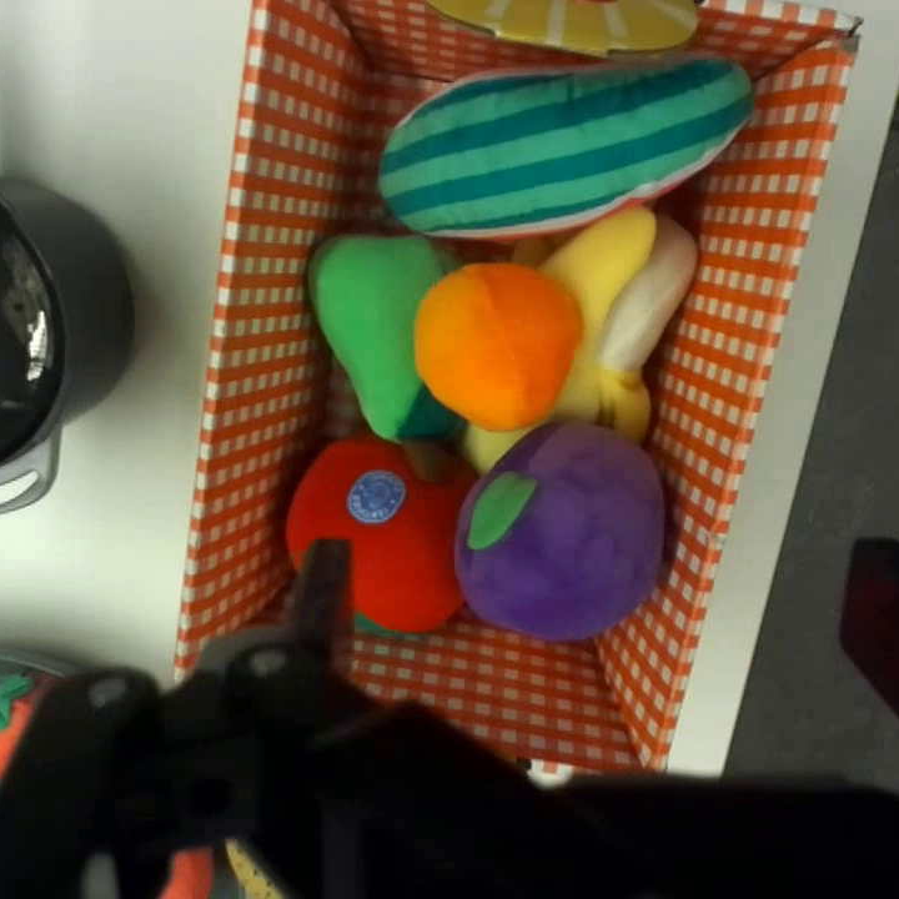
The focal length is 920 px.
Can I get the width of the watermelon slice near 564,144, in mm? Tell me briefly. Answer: Close to 44 mm.
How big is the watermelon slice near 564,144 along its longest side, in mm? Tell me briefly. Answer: 120 mm.
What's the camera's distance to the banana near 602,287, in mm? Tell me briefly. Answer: 312 mm from the camera.
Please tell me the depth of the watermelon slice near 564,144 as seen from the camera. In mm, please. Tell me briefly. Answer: That's 262 mm.
